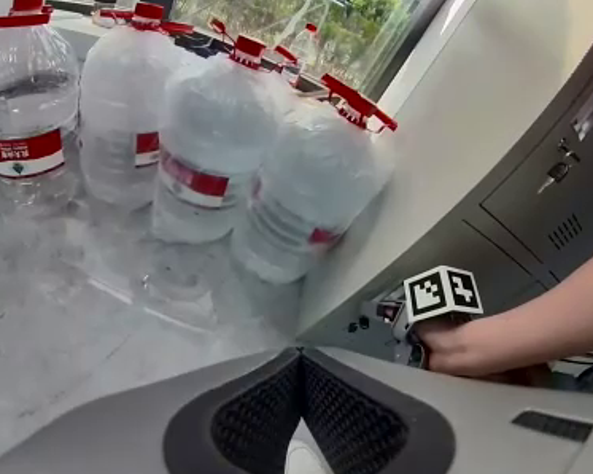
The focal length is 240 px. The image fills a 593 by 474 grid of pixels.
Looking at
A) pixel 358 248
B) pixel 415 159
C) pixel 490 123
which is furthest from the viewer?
pixel 358 248

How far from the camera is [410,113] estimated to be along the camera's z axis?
0.50 meters

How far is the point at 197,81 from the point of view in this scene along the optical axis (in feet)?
1.25

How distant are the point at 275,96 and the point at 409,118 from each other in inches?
12.32

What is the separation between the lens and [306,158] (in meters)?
0.46

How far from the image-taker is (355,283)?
0.46 metres

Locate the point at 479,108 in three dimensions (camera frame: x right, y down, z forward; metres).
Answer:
(0.285, -0.199, 0.295)

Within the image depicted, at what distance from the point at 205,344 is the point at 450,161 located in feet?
1.96

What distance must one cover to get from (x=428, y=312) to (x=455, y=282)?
56 millimetres

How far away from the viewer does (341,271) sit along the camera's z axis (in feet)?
1.75

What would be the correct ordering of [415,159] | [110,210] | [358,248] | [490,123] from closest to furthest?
[490,123]
[415,159]
[358,248]
[110,210]

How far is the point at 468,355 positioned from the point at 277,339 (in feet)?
1.45

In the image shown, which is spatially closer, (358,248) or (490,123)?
(490,123)

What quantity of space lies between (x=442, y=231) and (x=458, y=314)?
0.398 ft

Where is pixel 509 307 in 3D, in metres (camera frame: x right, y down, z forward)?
(0.436, 0.145, 0.387)

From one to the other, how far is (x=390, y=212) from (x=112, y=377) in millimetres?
632

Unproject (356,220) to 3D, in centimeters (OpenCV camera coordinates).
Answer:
(14.4, -4.0, 56.2)

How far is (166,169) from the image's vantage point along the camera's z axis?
494mm

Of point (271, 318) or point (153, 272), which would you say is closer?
point (153, 272)

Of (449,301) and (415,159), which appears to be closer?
(449,301)

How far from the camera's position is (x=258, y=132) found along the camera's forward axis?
0.47m

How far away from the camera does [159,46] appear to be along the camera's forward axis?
370 mm

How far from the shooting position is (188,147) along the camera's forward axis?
1.450 ft
